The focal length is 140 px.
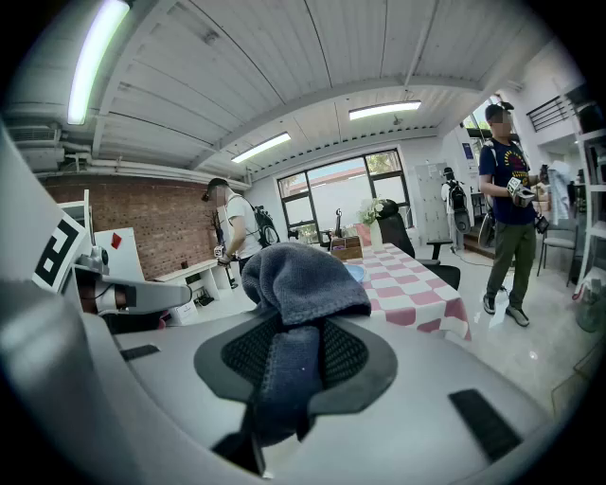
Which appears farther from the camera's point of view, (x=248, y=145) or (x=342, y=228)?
(x=342, y=228)

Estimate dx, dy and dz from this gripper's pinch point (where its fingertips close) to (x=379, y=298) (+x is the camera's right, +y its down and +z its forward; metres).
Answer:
(0.252, 0.135, 0.291)

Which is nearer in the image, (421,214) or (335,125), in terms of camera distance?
(335,125)

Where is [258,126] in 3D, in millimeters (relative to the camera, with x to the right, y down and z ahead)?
(-670, -1761, 1856)

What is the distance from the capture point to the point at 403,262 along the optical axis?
592 millimetres

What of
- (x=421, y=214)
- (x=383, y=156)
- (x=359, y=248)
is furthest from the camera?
(x=383, y=156)

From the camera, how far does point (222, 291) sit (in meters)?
2.623

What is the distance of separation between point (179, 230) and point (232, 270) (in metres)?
1.554

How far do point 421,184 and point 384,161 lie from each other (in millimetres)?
1187

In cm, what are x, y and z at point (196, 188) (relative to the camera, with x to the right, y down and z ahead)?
(-240.4, -117.3, 277.5)

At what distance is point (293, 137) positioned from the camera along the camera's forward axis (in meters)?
2.671

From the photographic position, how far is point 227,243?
3.283m

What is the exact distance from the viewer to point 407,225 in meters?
3.255

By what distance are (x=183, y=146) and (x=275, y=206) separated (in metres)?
2.697

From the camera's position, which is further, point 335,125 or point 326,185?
point 326,185

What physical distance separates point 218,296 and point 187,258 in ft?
3.293

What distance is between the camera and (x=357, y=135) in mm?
2910

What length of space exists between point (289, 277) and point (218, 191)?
1.381 meters

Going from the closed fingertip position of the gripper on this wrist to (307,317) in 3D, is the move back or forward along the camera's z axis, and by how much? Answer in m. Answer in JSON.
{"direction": "back", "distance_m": 0.031}

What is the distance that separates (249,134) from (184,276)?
8.279 feet

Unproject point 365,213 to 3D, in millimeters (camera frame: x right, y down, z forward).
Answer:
(405, -158, 841)

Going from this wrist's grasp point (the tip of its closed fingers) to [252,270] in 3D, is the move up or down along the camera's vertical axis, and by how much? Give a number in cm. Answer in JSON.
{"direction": "up", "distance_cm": 2.9}

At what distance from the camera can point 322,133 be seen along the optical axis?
2.658 metres

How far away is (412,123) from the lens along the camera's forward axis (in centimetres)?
229.1

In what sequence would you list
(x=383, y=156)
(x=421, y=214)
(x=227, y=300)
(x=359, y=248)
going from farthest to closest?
(x=383, y=156)
(x=421, y=214)
(x=227, y=300)
(x=359, y=248)

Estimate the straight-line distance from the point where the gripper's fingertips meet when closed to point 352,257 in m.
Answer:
0.806

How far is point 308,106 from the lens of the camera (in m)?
1.592
